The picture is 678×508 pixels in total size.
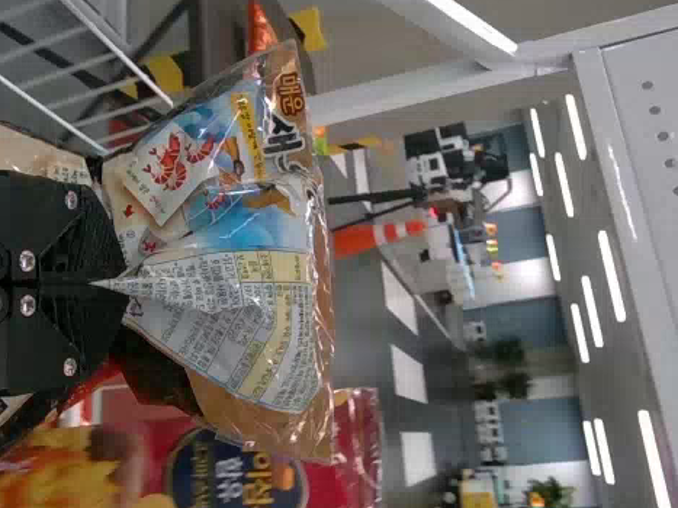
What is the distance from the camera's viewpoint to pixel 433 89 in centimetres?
44.3

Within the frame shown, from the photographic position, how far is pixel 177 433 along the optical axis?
27.3 centimetres

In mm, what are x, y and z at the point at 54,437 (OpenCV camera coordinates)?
(-135, 87, 262)

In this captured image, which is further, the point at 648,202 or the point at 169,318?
the point at 648,202

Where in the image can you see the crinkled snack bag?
(262,261)

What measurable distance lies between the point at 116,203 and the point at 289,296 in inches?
2.49

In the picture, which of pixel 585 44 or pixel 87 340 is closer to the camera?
pixel 87 340

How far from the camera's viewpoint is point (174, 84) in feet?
6.841

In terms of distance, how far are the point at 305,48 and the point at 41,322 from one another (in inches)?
75.14

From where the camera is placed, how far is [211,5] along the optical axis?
1167mm

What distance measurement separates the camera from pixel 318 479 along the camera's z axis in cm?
28.1

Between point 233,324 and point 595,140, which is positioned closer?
point 233,324

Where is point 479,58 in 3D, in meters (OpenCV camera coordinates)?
(0.098, -0.136, 0.409)

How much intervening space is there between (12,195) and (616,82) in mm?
361

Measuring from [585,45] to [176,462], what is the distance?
365 millimetres

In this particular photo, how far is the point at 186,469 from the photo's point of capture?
26.5 cm

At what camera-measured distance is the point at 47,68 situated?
1726 mm

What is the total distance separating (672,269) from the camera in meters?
0.306
